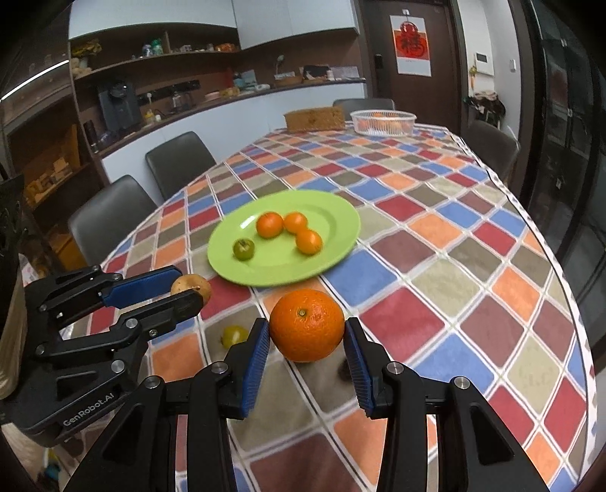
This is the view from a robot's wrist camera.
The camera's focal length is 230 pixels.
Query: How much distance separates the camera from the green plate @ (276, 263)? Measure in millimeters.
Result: About 289 mm.
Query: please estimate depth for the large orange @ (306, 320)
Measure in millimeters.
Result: About 105 mm.
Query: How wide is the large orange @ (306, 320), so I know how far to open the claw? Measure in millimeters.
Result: About 37 mm.
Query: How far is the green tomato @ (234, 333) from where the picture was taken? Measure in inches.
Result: About 7.9 in.
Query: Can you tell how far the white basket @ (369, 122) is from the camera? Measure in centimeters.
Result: About 68.9 cm.
